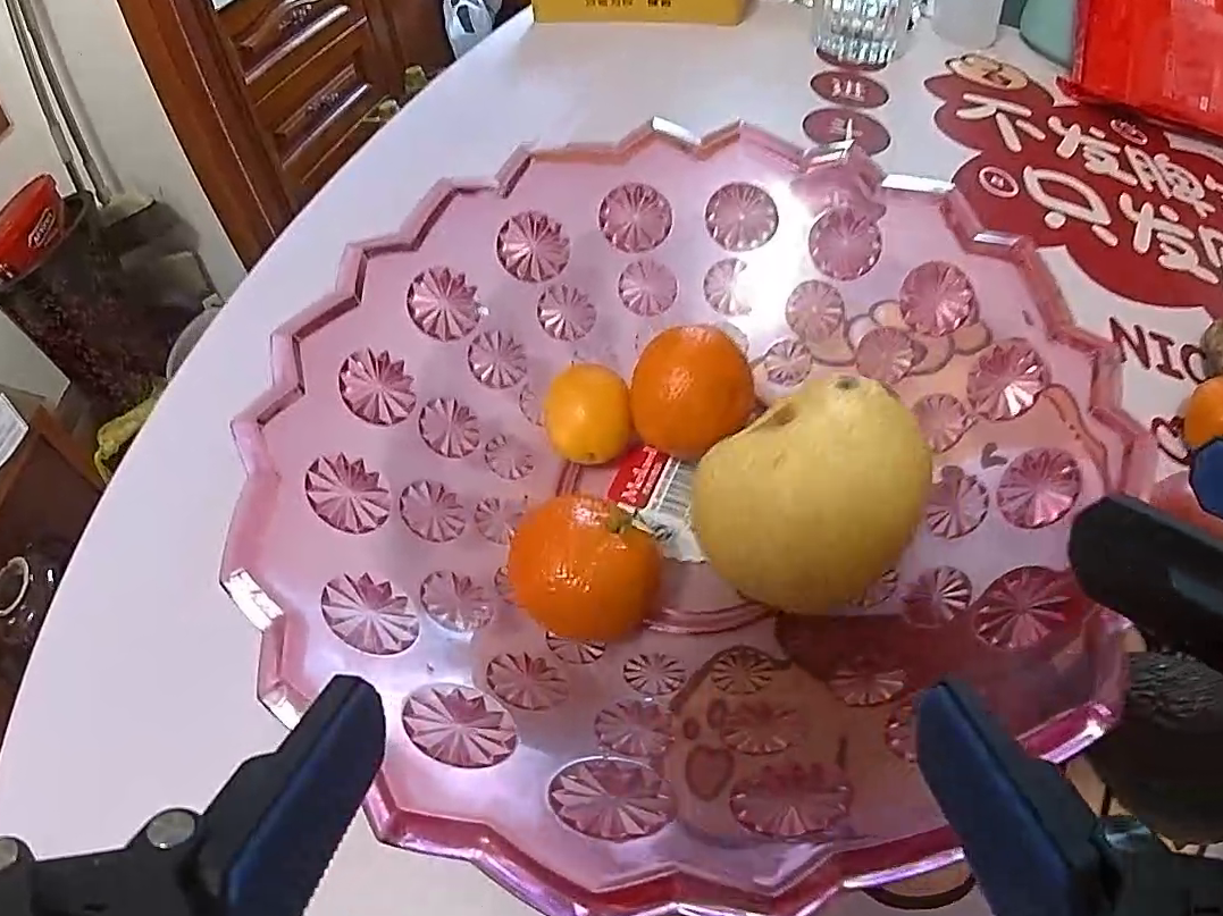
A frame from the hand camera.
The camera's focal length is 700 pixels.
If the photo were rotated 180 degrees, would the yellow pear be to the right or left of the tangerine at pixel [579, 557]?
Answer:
left
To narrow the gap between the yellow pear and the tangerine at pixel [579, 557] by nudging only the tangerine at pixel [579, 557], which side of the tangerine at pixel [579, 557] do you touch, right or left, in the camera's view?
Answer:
left
